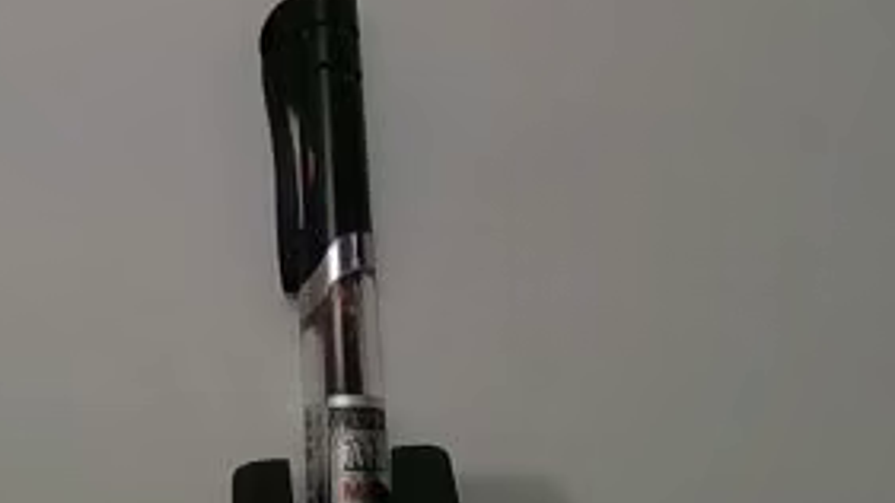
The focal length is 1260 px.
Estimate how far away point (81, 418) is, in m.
0.19
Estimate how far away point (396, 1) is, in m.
0.21
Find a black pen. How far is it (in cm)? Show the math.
Pixel: (310, 30)
Endpoints: (279, 240), (371, 233)
Apparent size = sqrt((371 - 279)**2 + (240 - 233)**2) = 92 px
Physical size ~ 1.4 cm
Distance from the camera = focal length * physical size / apparent size = 1260 * 1.4 / 92 = 19.2 cm
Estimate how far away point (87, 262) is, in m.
0.20
